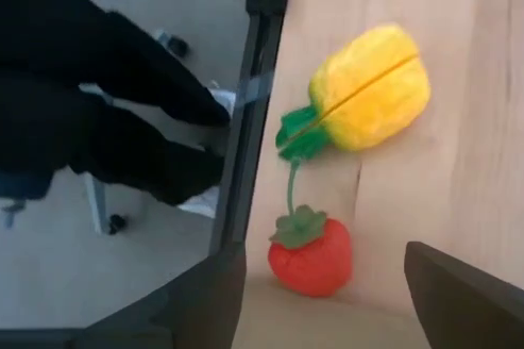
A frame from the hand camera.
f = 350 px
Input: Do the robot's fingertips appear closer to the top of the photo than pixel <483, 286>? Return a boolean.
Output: True
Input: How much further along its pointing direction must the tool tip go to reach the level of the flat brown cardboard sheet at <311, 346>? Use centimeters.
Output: Approximately 3.8 cm
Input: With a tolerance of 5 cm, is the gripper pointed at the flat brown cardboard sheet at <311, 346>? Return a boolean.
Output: False
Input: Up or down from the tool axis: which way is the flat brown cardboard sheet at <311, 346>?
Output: Down
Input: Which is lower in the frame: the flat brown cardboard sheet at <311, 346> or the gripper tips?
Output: The flat brown cardboard sheet at <311, 346>
